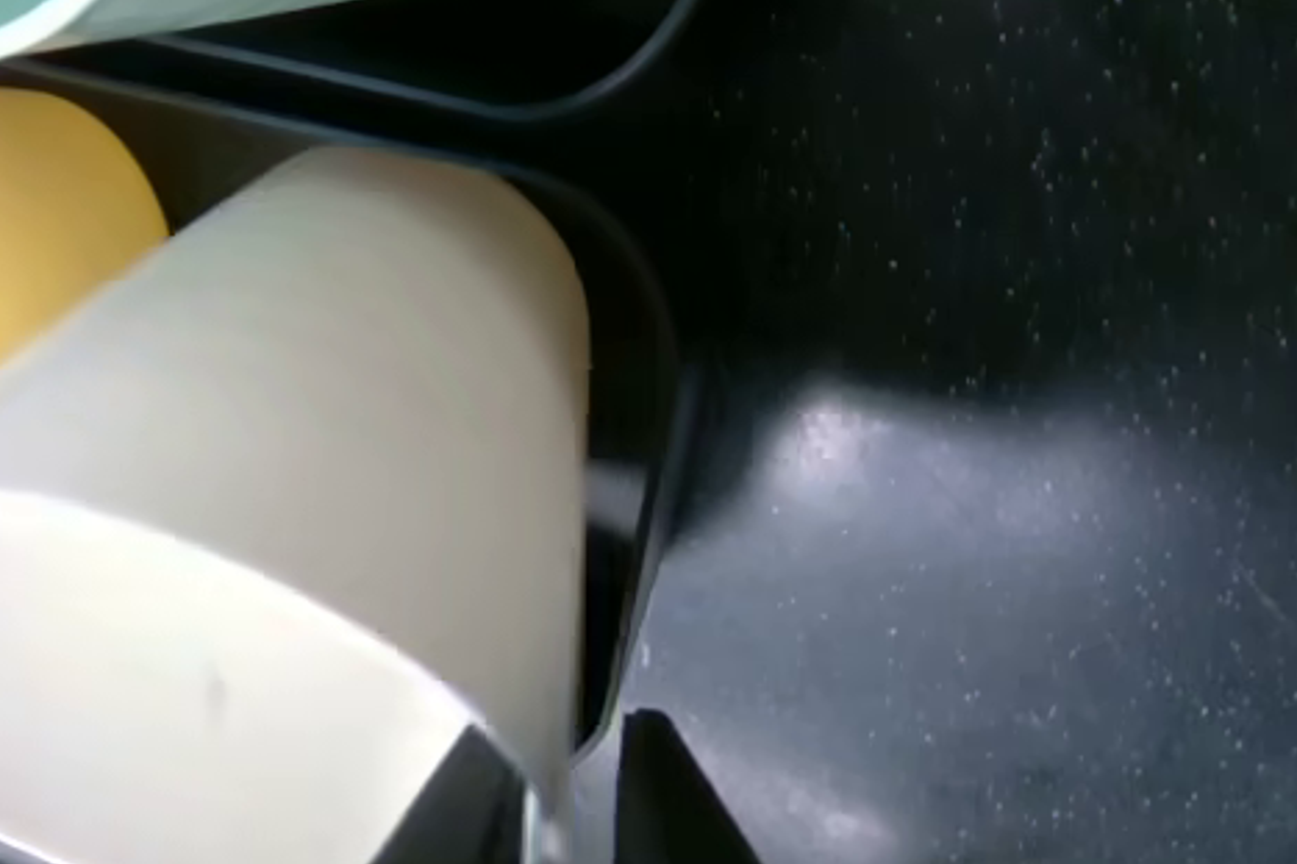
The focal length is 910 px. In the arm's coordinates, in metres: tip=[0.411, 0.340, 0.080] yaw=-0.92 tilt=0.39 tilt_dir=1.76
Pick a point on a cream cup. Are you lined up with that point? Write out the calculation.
Cream cup: pixel (215, 454)
Spot straight below the gripper: (740, 453)
Error right in the picture ≈ -0.023 m
Error up in the picture ≈ 0.035 m
Picture right, in the arm's axes = (cos(yaw), sin(yaw)) = (cos(-0.92), sin(-0.92)) = (0.606, -0.796)
Picture up, in the arm's axes = (-sin(yaw), cos(yaw)) = (0.796, 0.606)
Move = error right × picture right + error up × picture up = -0.023 × (0.606, -0.796) + 0.035 × (0.796, 0.606) = (0.014, 0.040) m
Goal = tip + move = (0.411, 0.340) + (0.014, 0.040) = (0.425, 0.380) m
Distance to move = √(0.014² + 0.040²) = 0.042 m
Lined up (within 0.02 m)? 0.042 ≥ 0.02, so no
